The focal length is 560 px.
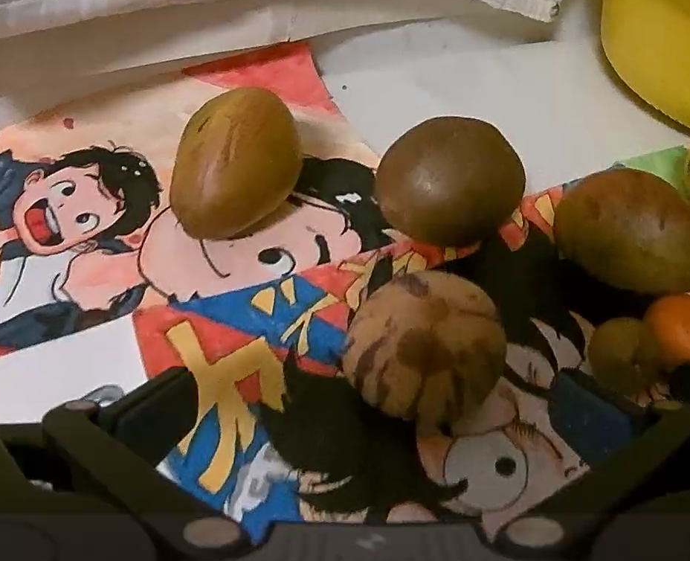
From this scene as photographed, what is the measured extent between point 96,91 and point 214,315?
6.25 inches

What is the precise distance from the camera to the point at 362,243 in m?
0.24

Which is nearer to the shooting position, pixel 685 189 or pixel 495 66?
pixel 685 189

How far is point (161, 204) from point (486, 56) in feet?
0.80

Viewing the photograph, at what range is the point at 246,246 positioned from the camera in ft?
0.77

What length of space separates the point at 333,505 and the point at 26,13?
22.5 cm

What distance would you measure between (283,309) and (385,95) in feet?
0.55

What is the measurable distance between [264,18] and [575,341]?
226 millimetres

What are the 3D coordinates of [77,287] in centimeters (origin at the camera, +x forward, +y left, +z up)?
(21.4, 11.3, -0.5)

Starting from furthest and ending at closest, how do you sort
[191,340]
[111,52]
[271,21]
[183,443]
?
[271,21], [111,52], [191,340], [183,443]

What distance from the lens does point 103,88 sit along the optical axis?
272 mm

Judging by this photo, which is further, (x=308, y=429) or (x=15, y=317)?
(x=15, y=317)

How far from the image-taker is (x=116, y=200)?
0.25 m

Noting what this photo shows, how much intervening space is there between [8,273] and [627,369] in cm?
25.7

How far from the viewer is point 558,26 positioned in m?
0.37

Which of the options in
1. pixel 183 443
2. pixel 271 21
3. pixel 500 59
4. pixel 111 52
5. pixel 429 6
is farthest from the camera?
pixel 500 59

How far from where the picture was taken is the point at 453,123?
0.723 ft

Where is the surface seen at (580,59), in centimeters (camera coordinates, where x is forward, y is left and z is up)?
(36.2, -17.6, 16.4)

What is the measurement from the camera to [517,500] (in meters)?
0.16

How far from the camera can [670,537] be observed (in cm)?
5.3

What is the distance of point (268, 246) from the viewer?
23.4 centimetres

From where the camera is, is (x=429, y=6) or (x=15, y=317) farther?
(x=429, y=6)

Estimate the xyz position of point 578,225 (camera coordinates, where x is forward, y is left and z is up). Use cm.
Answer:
(20.3, -9.2, 2.1)
